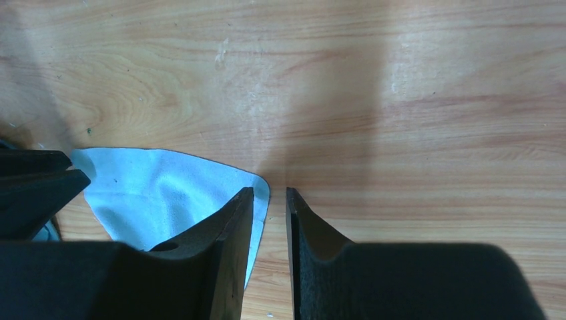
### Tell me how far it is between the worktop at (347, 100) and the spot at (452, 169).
0.056 m

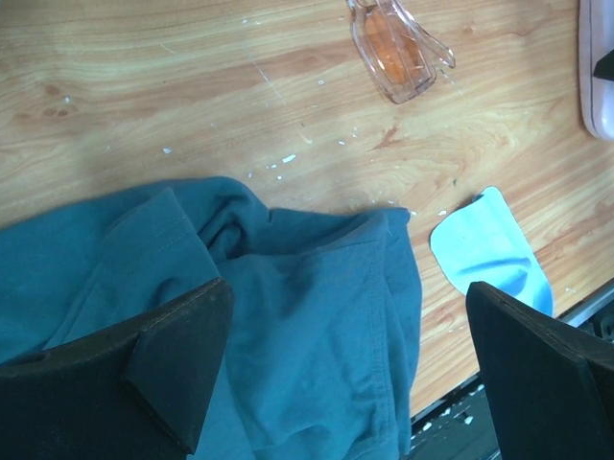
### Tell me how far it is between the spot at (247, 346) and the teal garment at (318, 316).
0.041 m

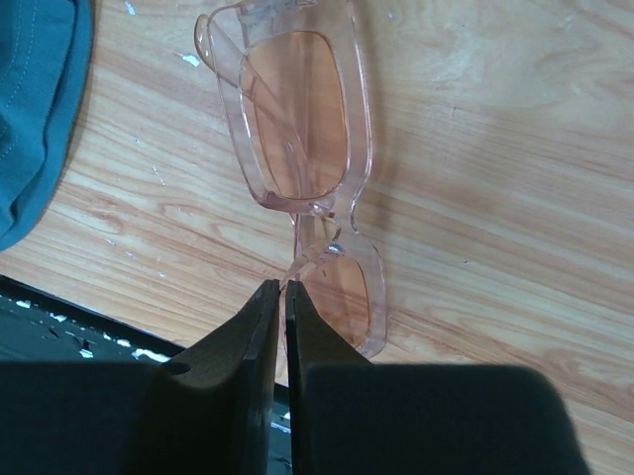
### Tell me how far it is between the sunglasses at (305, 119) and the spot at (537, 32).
0.077 m

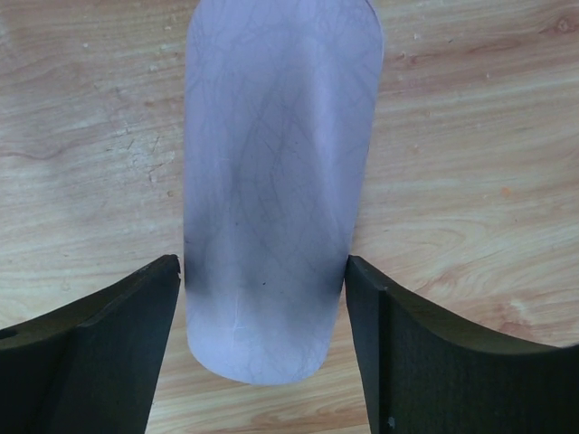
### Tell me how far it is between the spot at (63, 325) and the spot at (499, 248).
0.178 m

